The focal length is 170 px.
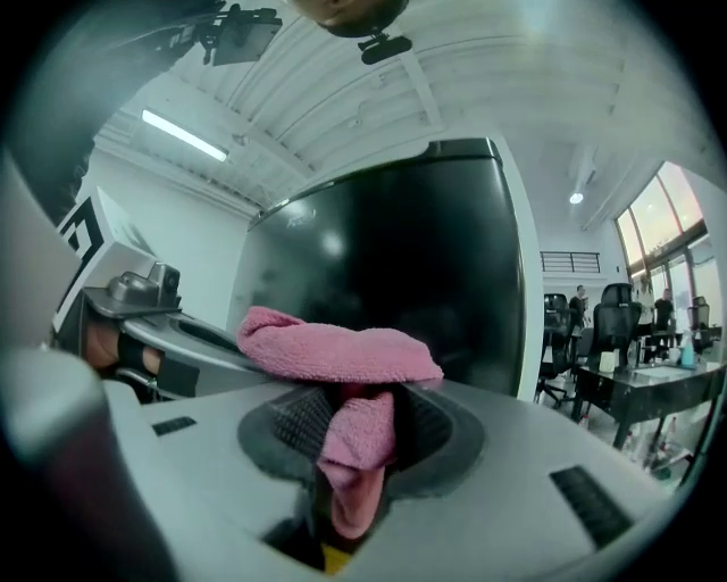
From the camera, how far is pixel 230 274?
2643 mm

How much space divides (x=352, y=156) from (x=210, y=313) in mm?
3197

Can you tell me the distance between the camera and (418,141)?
129.7 centimetres

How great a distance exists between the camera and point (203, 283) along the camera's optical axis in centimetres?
226.1

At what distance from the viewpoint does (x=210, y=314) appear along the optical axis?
7.726ft

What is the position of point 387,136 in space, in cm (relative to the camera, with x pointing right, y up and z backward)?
(26.9, 155.8, -142.3)

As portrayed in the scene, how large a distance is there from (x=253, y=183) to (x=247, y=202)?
38.5 centimetres

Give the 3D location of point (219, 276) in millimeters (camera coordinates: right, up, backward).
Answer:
(-2472, 198, -2494)

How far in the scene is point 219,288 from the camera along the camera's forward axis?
2496mm

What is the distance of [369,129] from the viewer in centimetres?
144.7

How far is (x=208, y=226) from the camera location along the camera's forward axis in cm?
226.0

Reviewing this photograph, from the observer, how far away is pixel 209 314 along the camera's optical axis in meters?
2.338

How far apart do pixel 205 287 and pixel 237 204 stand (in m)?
1.507

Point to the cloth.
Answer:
(348, 391)
